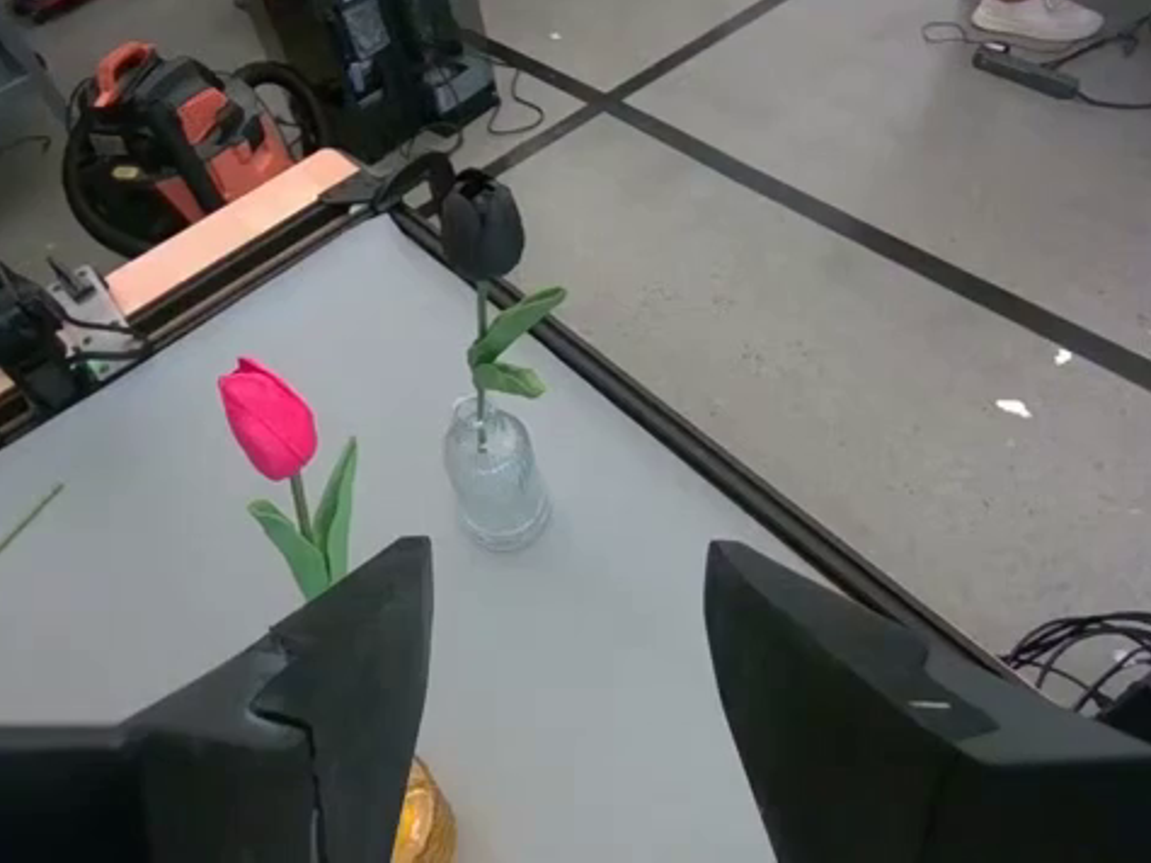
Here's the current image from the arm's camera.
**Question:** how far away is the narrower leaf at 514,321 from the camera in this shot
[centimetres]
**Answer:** It's 37.5 cm away.

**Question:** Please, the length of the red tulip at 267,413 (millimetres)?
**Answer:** Probably 45 mm.

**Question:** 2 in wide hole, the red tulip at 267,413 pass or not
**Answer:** yes

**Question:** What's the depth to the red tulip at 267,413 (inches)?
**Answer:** Somewhere near 11.0 in.

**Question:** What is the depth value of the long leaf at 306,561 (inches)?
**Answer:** Roughly 12.0 in from the viewpoint.

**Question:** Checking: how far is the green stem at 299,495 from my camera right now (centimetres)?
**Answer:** It's about 30.5 cm away.

